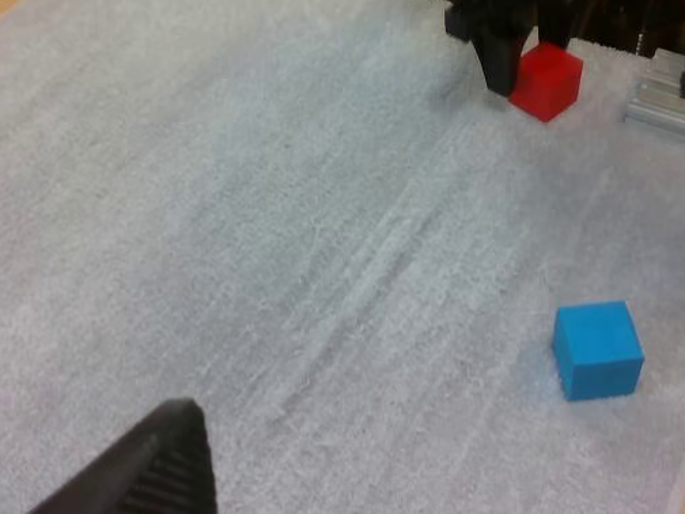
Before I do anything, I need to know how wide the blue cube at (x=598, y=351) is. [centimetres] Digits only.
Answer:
4.7
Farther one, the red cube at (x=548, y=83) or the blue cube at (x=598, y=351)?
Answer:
red cube
